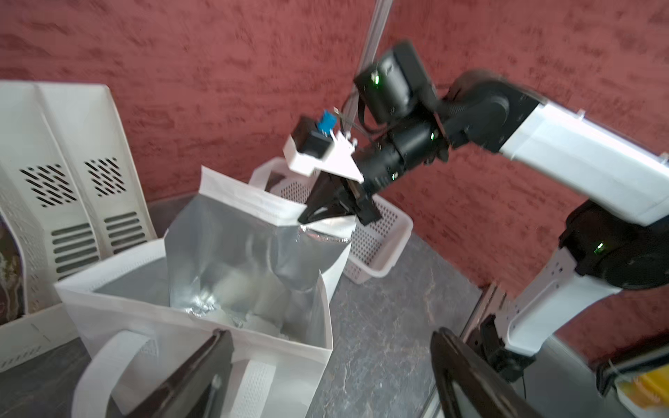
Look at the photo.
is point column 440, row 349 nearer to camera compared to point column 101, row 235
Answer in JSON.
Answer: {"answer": true}
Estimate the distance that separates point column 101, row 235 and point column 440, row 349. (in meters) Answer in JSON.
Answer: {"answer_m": 0.666}
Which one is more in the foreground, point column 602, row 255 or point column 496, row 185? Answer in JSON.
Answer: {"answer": "point column 602, row 255"}
